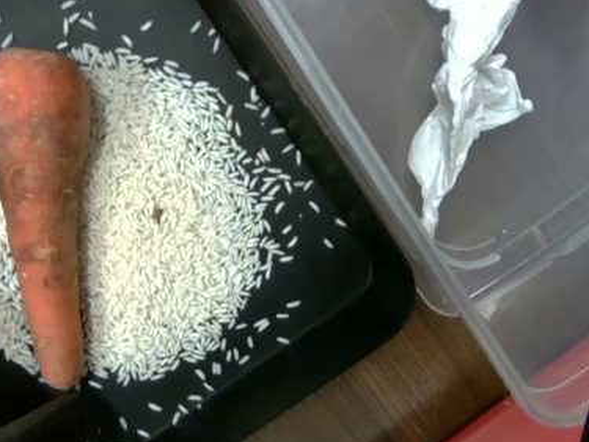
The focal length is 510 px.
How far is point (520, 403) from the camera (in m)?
0.167
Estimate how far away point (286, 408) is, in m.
0.245
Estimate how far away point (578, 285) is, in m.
0.277
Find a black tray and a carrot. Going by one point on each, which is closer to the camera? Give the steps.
Black tray: at (351, 282), depth ≈ 25.6 cm
Carrot: at (33, 92), depth ≈ 18.4 cm
Compare the depths: 18.4 < 25.6
Closer: carrot
